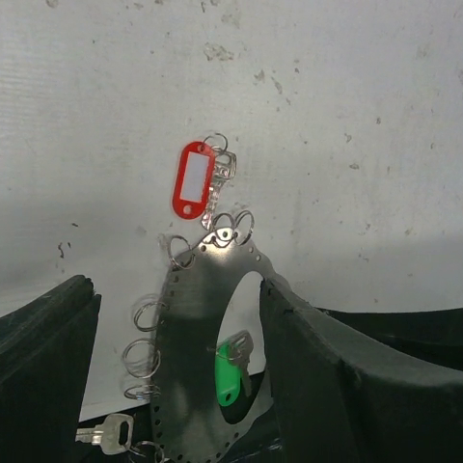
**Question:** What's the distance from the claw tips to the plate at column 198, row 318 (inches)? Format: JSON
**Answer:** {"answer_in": 5.5}

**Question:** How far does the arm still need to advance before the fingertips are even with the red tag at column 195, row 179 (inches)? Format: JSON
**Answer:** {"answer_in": 4.5}

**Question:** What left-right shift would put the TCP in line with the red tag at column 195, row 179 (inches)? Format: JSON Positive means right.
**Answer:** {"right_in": 0.3}

